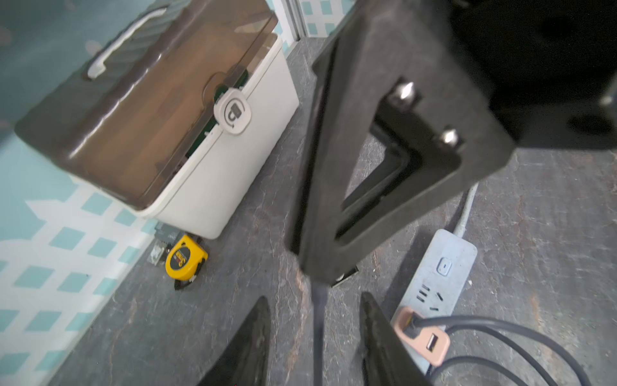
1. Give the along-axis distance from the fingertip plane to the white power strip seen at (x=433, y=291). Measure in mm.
97 mm
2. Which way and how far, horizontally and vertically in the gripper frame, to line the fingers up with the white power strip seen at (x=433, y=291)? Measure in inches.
right 5.2 in, then down 4.3 in
